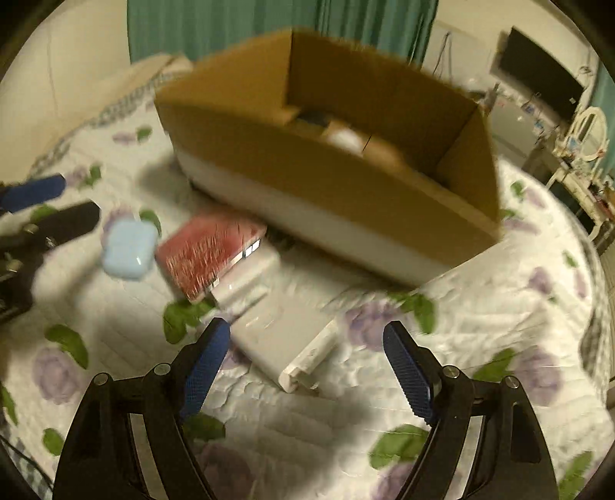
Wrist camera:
What's the camera depth reading for the spot at x=331, y=339, in inches? Round it. Just the number. -> 5
How far away does the spot at x=145, y=228 sit from the point where this was shot, in inches? Round it. Just the number. -> 6
Report the depth value at the spot at x=152, y=349. In inches, please. Round it. Just the number. -> 5
What depth does the camera see the spot at x=213, y=281 at, in inches? Round it. Just the number. -> 6
How far would I have to move to get from the spot at x=331, y=339 to the spot at x=213, y=281 in a straight line, in inches? Round it. Just the number. -> 3
Could you figure out which of the spot at x=305, y=61 and the spot at x=210, y=350 is farther away? -> spot at x=305, y=61
Depth of the spot at x=254, y=356 from the viewer, in inches? Round it. Just the number. -> 5
